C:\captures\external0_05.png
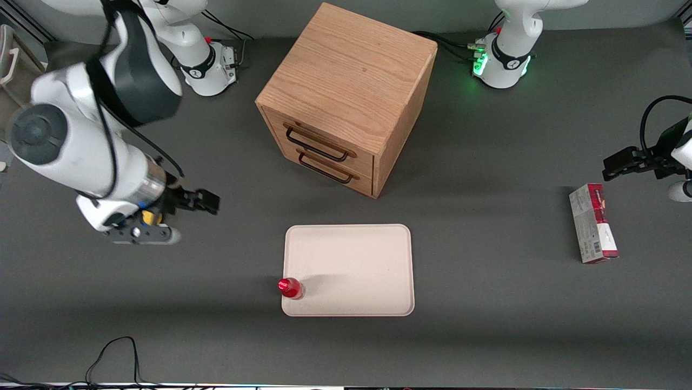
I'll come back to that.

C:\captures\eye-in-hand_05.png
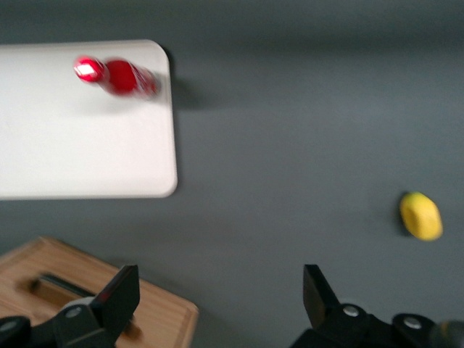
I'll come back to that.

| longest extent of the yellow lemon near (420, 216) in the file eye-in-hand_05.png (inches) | 3.3 |
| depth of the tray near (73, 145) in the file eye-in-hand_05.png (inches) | 19.6 |
